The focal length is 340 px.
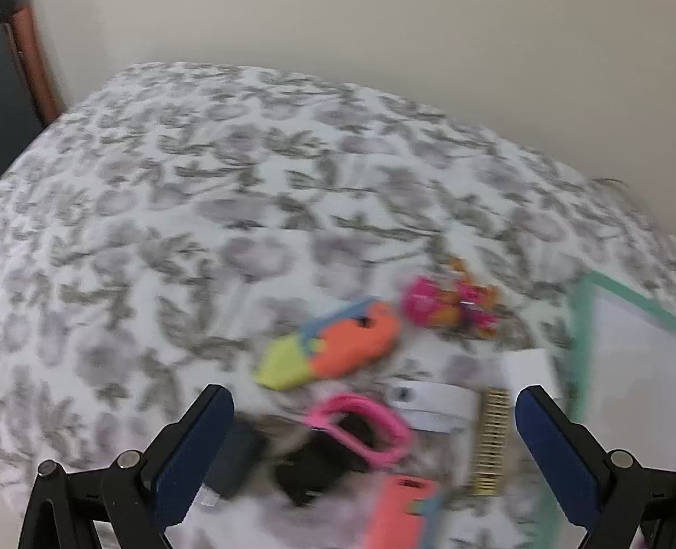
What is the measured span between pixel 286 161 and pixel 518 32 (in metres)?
0.347

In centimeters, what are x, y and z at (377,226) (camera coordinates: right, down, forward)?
(3.6, -4.5, 30.9)

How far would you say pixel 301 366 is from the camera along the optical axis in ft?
0.744

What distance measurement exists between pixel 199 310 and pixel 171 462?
20.8cm

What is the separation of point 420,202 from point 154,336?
279 mm

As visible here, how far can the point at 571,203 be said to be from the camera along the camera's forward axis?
1.130 feet

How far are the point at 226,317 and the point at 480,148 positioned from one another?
0.358 meters

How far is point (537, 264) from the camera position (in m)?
0.292

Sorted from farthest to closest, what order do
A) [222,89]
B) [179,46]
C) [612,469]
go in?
[179,46] → [222,89] → [612,469]

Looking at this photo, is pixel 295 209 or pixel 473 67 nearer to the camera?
pixel 295 209

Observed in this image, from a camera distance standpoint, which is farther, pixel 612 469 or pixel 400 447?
pixel 400 447

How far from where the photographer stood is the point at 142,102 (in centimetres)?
45.4

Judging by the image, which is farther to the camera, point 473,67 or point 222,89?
point 222,89

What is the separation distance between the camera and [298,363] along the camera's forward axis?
0.228m

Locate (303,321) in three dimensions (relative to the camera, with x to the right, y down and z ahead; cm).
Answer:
(-2.8, 3.7, 26.1)

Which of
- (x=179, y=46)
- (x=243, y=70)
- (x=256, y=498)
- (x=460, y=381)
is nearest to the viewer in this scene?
(x=256, y=498)

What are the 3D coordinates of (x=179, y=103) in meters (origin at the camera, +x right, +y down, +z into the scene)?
(-0.256, -0.272, 0.441)

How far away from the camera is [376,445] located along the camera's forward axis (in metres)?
0.202

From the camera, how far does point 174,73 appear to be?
1.668 ft

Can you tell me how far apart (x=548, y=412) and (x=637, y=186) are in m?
0.517

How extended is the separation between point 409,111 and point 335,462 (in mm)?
428

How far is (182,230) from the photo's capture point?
0.303 metres

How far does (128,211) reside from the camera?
31.9cm
